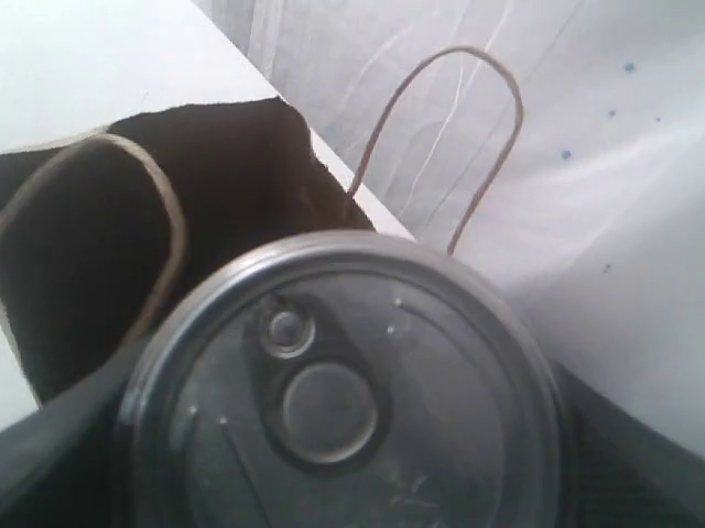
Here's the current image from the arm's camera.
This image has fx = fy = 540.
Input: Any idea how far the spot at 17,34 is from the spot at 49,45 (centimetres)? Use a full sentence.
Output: In the real scene, the spot at 17,34 and the spot at 49,45 are separated by 4.1 cm, point to point.
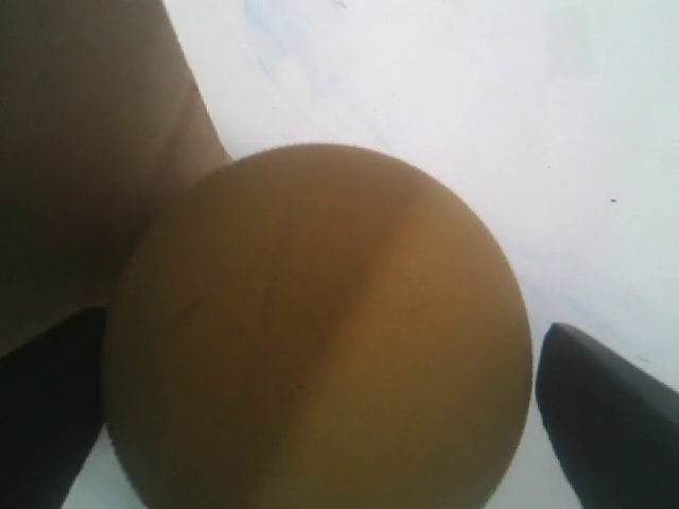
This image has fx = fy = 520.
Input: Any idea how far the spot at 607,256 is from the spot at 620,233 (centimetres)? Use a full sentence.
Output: In the real scene, the spot at 607,256 and the spot at 620,233 are separated by 1.5 cm, point to point.
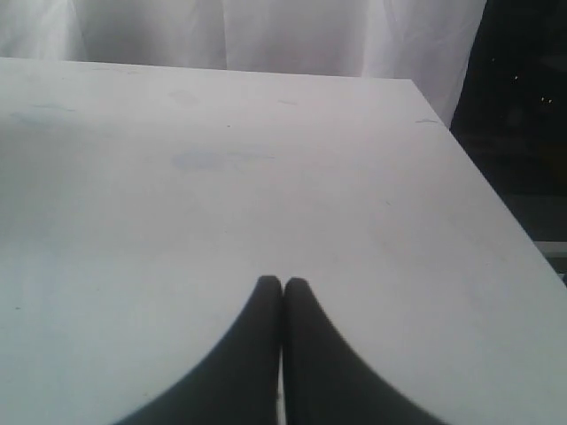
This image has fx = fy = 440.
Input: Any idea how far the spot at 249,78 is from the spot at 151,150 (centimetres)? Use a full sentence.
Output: In the real scene, the spot at 249,78 and the spot at 151,150 are separated by 25.2 cm, point to point.
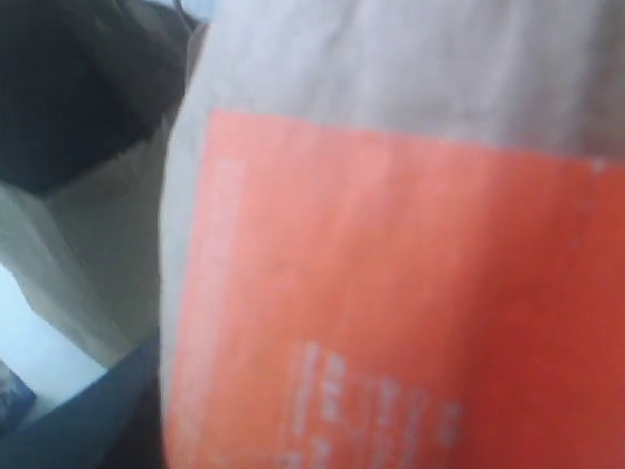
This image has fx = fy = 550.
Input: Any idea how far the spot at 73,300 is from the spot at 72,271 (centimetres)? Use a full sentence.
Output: In the real scene, the spot at 73,300 and the spot at 72,271 are separated by 5.7 cm, point to point.
